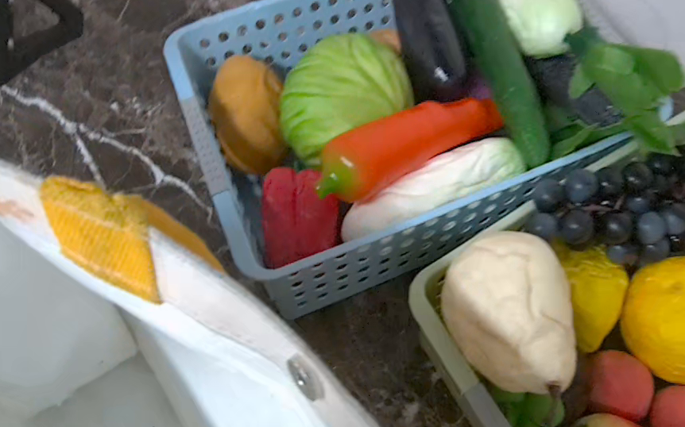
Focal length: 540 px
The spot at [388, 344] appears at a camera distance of 14.2 inches.
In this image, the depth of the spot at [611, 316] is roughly 11.9 inches.
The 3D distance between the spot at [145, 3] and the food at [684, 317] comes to 20.8 inches.
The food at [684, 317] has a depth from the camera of 11.3 inches.
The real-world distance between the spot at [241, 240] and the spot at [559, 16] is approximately 9.9 inches.
